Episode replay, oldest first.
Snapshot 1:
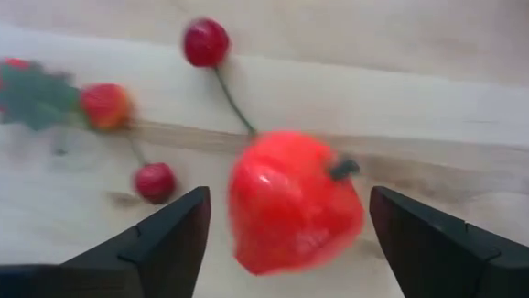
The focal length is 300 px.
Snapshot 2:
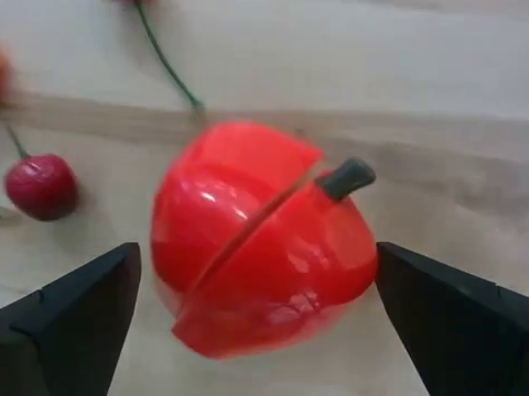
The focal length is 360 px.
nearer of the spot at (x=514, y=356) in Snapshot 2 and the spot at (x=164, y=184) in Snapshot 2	the spot at (x=514, y=356) in Snapshot 2
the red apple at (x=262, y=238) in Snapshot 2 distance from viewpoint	7.9 cm
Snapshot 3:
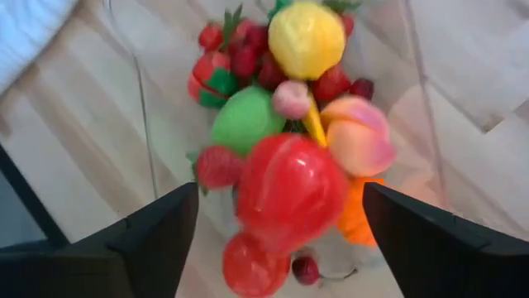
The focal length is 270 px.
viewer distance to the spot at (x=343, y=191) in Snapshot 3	15.4 cm
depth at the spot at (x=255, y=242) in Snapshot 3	20.2 cm
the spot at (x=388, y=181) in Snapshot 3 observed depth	22.3 cm
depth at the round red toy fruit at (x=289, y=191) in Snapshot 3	13.8 cm
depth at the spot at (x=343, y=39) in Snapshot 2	12.2 cm
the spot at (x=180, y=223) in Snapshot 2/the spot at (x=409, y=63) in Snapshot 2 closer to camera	the spot at (x=180, y=223) in Snapshot 2
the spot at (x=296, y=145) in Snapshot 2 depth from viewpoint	9.9 cm
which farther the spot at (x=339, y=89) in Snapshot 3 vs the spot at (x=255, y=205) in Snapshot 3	the spot at (x=339, y=89) in Snapshot 3
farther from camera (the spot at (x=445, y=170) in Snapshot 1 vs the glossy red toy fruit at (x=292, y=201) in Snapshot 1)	the spot at (x=445, y=170) in Snapshot 1
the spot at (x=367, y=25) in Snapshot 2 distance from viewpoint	12.2 cm
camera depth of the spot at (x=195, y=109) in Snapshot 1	16.9 cm
